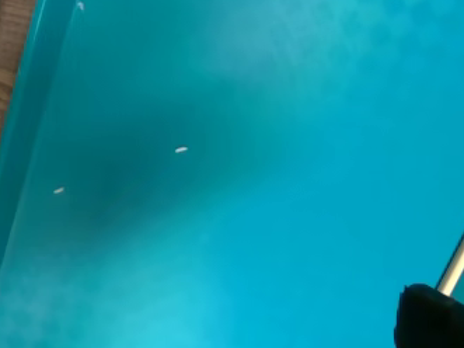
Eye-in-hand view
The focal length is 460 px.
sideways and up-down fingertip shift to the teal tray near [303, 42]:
right by 7 centimetres, then up by 1 centimetre
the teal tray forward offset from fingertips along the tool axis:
18 centimetres
